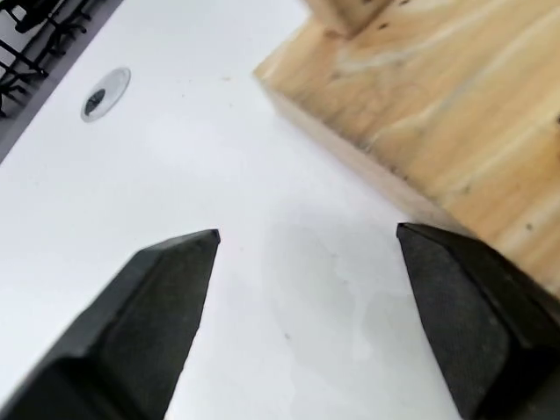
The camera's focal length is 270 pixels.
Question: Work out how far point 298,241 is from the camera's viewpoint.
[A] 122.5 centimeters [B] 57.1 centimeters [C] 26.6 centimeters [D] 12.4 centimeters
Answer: [D] 12.4 centimeters

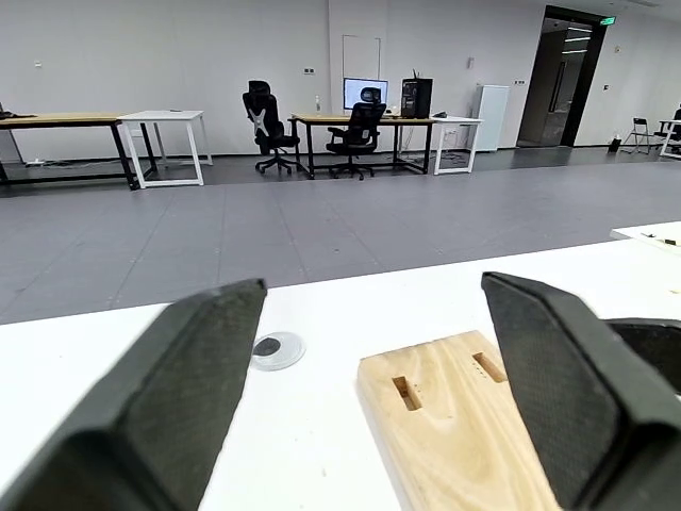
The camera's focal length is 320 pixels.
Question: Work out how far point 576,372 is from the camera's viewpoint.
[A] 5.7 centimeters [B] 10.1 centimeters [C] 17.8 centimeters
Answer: [A] 5.7 centimeters

